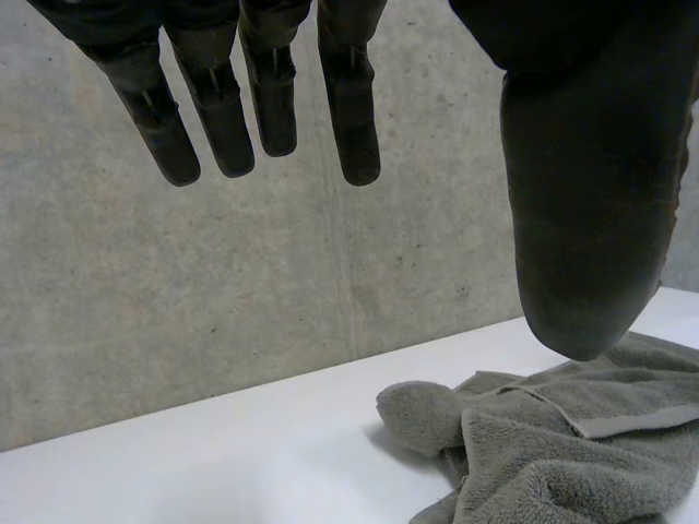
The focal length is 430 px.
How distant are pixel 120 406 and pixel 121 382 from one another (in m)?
0.036

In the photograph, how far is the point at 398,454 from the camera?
1.522 ft

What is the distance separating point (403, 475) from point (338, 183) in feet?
1.363

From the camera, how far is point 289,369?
677mm

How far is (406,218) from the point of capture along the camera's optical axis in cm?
70.4

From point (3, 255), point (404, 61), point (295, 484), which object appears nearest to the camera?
point (295, 484)

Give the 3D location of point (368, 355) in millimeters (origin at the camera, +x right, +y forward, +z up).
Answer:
(30, 716, -150)

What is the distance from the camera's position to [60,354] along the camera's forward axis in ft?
1.887

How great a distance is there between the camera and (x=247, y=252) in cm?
63.3

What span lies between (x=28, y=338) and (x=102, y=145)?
27.3cm

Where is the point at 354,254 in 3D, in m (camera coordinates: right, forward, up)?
(0.006, 0.685, 0.017)

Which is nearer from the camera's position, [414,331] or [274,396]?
[274,396]

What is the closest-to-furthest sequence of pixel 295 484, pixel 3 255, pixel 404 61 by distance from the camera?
pixel 295 484
pixel 3 255
pixel 404 61

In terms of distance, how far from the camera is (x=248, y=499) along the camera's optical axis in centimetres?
42.6

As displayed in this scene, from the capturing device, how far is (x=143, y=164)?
1.885ft

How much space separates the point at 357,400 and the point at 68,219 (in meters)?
0.452

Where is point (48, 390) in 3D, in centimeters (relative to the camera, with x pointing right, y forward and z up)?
(-41.0, 57.6, -16.9)

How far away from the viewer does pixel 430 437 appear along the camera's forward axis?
41.5 cm

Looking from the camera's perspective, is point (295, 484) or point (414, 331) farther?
point (414, 331)

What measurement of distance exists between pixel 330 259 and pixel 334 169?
13.8 cm

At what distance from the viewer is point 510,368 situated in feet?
2.052

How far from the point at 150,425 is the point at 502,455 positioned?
47.0 centimetres

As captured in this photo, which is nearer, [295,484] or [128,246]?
[295,484]
